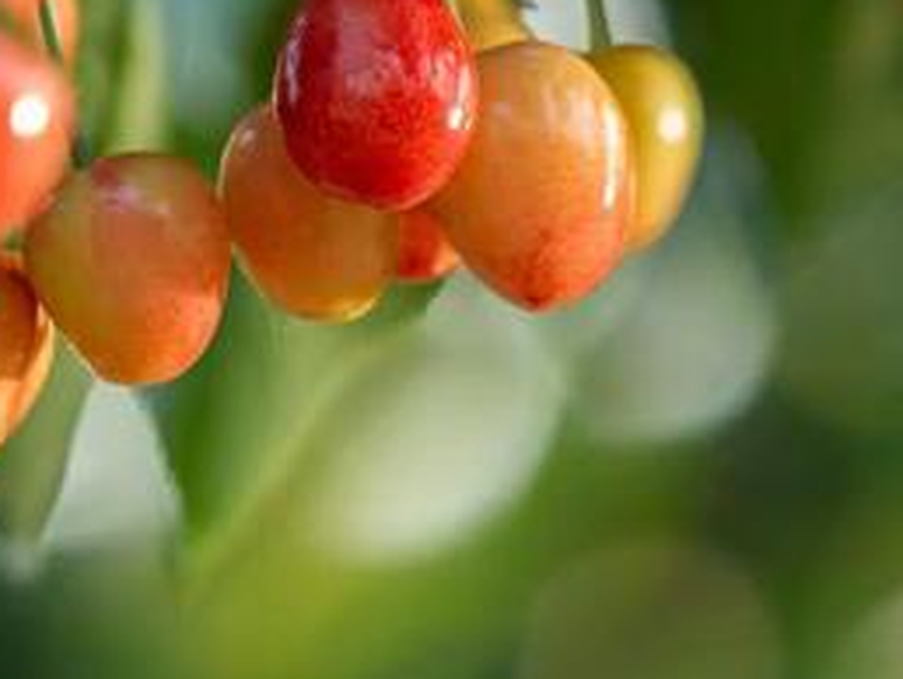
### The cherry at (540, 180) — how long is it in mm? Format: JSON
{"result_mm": 22}

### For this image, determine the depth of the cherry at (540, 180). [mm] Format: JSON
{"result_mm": 481}

